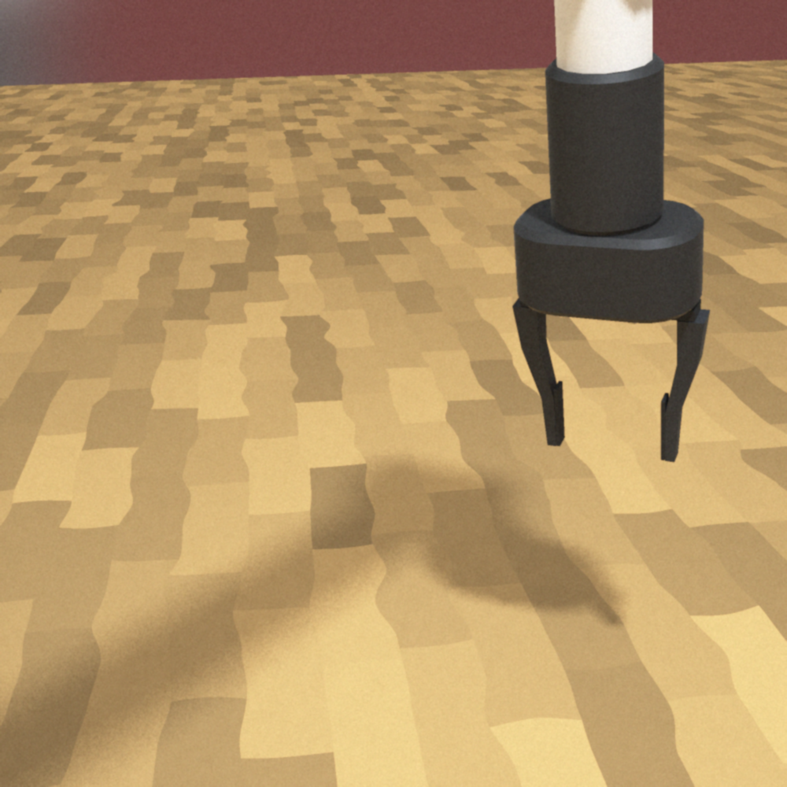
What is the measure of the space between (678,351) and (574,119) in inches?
5.01

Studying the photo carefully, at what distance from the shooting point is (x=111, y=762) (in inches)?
24.56

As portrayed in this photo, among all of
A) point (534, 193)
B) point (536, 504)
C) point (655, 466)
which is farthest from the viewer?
point (534, 193)

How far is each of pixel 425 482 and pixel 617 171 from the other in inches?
17.98

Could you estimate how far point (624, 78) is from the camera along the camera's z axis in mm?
511

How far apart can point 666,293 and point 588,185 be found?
0.061 metres

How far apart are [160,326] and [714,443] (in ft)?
2.160

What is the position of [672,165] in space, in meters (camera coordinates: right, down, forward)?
(0.540, -0.441, 2.344)

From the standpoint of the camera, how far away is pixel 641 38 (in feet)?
1.677

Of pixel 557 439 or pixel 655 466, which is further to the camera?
pixel 655 466

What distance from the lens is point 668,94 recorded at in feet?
11.573

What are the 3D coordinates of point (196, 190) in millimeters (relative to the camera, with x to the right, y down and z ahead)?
(-359, -371, 2209)

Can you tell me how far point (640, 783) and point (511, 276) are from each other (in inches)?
40.06

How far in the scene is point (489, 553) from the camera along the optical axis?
0.833 meters

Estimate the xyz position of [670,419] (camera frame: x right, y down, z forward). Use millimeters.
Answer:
(137, 13, 602)

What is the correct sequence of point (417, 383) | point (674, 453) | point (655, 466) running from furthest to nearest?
point (417, 383) > point (655, 466) > point (674, 453)

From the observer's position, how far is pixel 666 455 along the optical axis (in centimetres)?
61.3

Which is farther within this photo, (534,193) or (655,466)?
(534,193)

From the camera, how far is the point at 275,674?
2.289 ft

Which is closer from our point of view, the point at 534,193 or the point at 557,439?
the point at 557,439

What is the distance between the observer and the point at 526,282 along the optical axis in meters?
0.574

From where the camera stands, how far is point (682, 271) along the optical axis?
0.546 m

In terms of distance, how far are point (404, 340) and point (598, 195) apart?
774 millimetres
